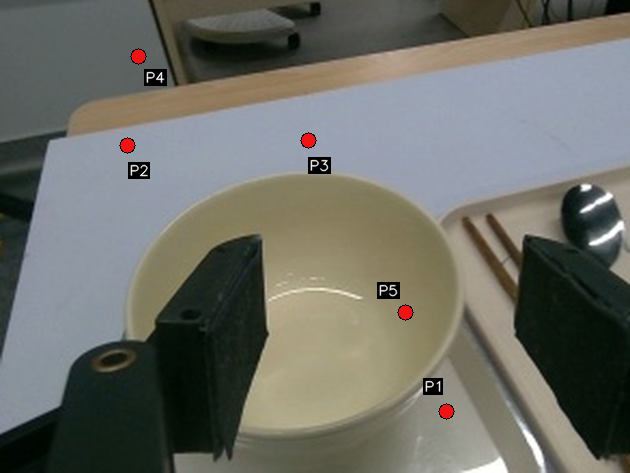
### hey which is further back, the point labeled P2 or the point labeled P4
the point labeled P4

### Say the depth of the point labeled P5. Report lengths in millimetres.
200mm

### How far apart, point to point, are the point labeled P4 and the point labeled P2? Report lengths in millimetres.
1055mm

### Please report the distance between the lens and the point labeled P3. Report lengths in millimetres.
344mm

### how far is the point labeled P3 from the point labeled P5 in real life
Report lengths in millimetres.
182mm

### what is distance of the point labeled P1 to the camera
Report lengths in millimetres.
195mm

